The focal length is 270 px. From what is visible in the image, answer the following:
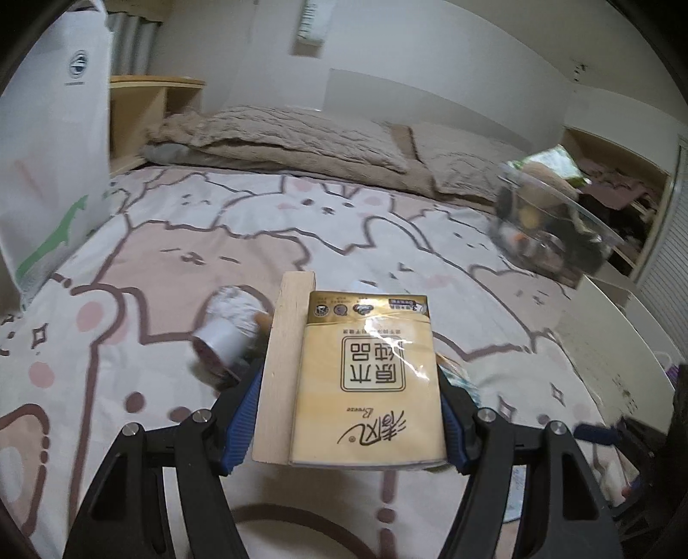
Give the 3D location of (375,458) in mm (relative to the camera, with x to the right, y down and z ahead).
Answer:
(11, 51, 71)

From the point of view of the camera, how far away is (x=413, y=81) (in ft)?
2.82

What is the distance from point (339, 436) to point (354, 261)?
0.32 metres

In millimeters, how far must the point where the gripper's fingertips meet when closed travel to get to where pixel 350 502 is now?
105

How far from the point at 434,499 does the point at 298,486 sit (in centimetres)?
9.9

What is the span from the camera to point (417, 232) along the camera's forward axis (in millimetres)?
499

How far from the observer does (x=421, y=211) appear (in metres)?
0.61

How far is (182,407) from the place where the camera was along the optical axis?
16.4cm

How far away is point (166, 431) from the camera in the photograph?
0.215 ft

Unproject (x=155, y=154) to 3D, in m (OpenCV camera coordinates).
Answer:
(-0.575, -0.435, 0.577)

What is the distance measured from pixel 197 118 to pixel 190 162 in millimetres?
184

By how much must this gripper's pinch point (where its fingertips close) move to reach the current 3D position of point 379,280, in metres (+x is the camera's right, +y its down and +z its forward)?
(0.052, -0.055, 0.225)

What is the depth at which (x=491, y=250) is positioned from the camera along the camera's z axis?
0.54 metres

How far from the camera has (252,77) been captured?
80.0 cm

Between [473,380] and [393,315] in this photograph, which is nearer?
[393,315]

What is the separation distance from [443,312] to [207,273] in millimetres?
302

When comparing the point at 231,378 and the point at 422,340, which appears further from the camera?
the point at 231,378

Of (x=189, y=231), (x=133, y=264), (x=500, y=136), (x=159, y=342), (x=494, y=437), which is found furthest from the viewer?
(x=500, y=136)

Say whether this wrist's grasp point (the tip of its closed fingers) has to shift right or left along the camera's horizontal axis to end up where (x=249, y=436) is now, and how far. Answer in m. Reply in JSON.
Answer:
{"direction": "left", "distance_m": 0.034}

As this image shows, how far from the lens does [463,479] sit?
0.506 ft

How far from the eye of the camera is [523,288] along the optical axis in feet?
1.42

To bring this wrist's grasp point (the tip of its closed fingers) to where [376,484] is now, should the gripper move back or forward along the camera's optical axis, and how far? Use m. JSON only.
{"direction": "forward", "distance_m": 0.020}

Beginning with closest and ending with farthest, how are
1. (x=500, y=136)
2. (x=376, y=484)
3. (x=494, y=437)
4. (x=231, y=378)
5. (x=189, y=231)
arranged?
(x=494, y=437) < (x=376, y=484) < (x=231, y=378) < (x=189, y=231) < (x=500, y=136)

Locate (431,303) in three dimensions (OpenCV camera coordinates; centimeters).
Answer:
(11.8, 1.1, 33.1)

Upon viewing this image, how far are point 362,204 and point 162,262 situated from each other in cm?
42.1

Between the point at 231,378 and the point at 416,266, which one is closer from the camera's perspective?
the point at 231,378

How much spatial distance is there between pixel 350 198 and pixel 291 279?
48.0cm
